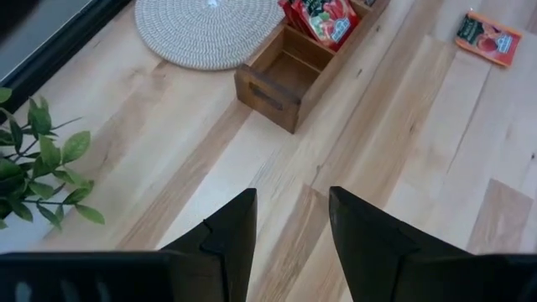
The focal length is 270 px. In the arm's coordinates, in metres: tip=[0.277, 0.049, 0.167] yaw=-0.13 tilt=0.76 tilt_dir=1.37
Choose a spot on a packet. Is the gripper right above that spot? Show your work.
Packet: pixel (329, 16)
Spot straight below the gripper: (269, 243)
Gap right in the picture: about 0.059 m
Gap up in the picture: about 0.222 m
Picture right, in the arm's axes = (cos(yaw), sin(yaw)) = (cos(-0.13), sin(-0.13)) = (0.992, -0.130)
Picture up, in the arm's axes = (-sin(yaw), cos(yaw)) = (0.130, 0.992)
Move = gap right * picture right + gap up * picture up = 0.059 * (0.992, -0.130) + 0.222 * (0.130, 0.992) = (0.087, 0.213) m
New position = tip + move = (0.277, 0.049) + (0.087, 0.213) = (0.364, 0.262) m
Length of the move = sqrt(0.087^2 + 0.213^2) = 0.230 m
Lined up (within 0.02 m)? 0.230 >= 0.02, so no
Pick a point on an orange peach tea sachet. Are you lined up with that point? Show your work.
Orange peach tea sachet: pixel (485, 38)
Spot straight below the gripper: (269, 243)
Gap right in the picture: about 0.278 m
Gap up in the picture: about 0.251 m
Picture right, in the arm's axes = (cos(yaw), sin(yaw)) = (cos(-0.13), sin(-0.13)) = (0.992, -0.130)
Picture up, in the arm's axes = (-sin(yaw), cos(yaw)) = (0.130, 0.992)
Move = gap right * picture right + gap up * picture up = 0.278 * (0.992, -0.130) + 0.251 * (0.130, 0.992) = (0.308, 0.213) m
New position = tip + move = (0.277, 0.049) + (0.308, 0.213) = (0.585, 0.262) m
Length of the move = sqrt(0.308^2 + 0.213^2) = 0.374 m
Lined up (within 0.02 m)? 0.374 >= 0.02, so no
